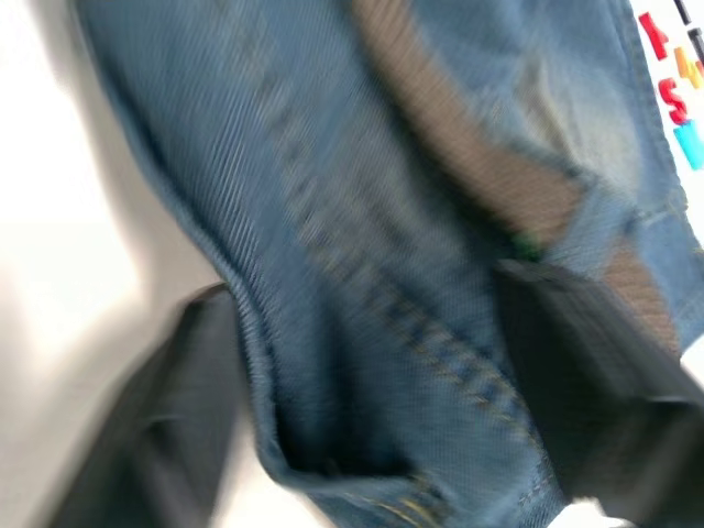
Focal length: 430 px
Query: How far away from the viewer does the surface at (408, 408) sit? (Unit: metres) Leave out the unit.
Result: 0.095
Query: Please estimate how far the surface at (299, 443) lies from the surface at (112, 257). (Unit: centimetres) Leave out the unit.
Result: 5.6
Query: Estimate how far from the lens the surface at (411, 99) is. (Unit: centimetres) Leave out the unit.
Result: 12.2
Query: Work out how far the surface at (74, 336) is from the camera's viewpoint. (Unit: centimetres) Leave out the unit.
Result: 8.3
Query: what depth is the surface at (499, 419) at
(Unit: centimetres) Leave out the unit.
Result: 9.5
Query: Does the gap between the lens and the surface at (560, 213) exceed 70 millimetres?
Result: yes
